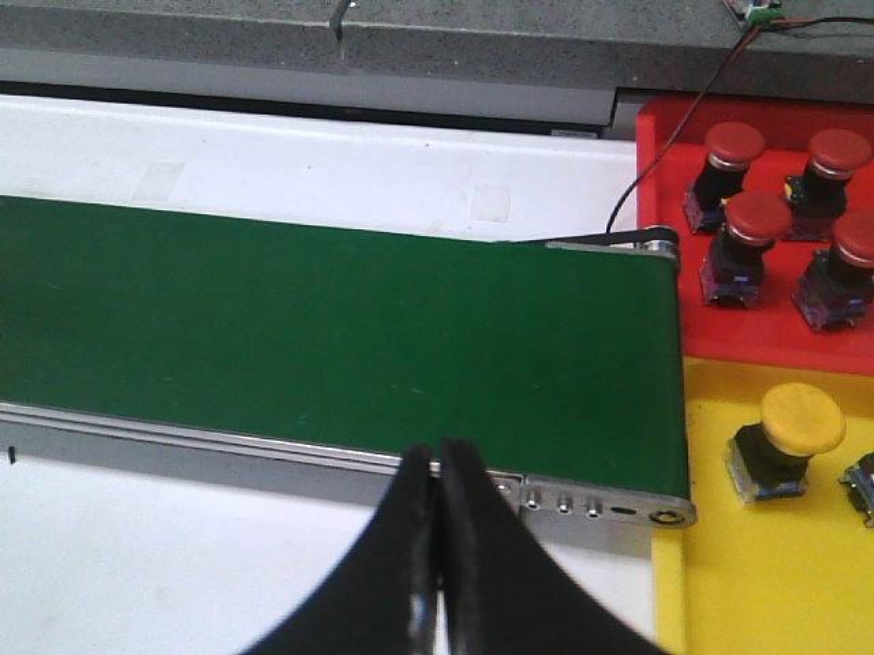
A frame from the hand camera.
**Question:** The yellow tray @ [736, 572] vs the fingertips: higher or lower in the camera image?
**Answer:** Lower

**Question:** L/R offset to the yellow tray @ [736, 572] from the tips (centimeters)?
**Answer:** Right: 15.4 centimeters

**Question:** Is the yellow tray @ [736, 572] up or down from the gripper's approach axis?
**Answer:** Down

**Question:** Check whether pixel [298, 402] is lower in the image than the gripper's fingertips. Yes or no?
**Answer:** No

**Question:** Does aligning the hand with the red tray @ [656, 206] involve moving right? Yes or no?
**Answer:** Yes

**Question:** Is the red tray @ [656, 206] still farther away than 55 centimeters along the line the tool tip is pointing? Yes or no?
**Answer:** No

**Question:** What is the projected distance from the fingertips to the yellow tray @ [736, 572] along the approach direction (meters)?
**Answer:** Around 0.187 meters

